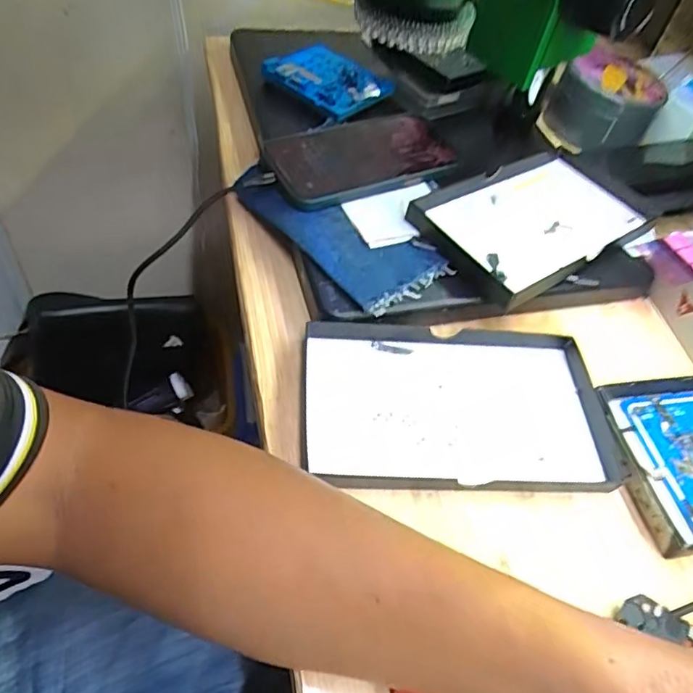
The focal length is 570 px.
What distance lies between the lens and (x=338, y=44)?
56.8cm

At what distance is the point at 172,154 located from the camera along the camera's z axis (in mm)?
820

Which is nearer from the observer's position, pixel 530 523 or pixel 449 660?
pixel 449 660

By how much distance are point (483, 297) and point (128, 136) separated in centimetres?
68.8

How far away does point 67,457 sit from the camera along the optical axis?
23.6 cm

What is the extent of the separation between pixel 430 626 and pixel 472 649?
16 mm

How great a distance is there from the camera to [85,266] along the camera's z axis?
1.009 m

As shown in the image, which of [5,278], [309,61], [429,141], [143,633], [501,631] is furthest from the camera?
[5,278]

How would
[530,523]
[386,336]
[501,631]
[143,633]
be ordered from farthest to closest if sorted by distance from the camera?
[143,633]
[386,336]
[530,523]
[501,631]

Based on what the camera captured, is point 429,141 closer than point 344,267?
No

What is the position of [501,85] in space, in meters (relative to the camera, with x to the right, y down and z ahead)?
(0.133, -0.225, 0.492)

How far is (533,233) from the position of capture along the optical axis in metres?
0.418

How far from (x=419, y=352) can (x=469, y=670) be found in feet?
0.652

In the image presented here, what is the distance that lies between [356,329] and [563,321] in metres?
0.156

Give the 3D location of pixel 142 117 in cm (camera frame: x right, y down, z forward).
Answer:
(-28.6, -32.1, 80.0)

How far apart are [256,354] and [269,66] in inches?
11.46

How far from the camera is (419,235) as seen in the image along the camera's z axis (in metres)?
0.393

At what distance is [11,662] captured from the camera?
375mm

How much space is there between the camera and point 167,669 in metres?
0.400

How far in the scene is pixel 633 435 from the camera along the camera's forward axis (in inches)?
13.44

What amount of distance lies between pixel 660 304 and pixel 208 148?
58.4 cm

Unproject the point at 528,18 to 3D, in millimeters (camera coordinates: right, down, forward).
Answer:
(136, -246, 427)

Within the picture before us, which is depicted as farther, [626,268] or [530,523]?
[626,268]
